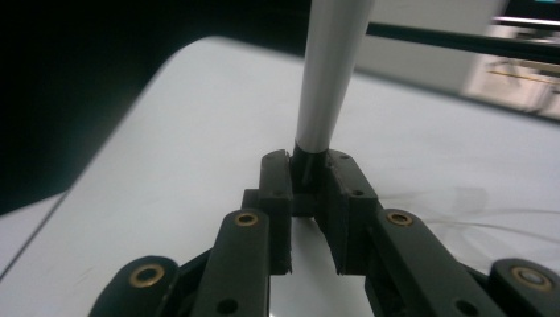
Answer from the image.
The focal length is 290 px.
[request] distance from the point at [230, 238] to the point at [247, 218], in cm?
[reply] 0.9 centimetres
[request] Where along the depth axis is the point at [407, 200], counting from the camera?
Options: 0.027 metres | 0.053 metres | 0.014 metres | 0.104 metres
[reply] 0.104 metres
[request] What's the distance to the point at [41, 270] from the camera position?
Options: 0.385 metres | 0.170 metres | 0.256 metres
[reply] 0.170 metres
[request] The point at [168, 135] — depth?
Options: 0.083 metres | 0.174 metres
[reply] 0.174 metres
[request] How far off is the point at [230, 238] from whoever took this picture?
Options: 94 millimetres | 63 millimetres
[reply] 63 millimetres
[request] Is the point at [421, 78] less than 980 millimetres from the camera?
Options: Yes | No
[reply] No
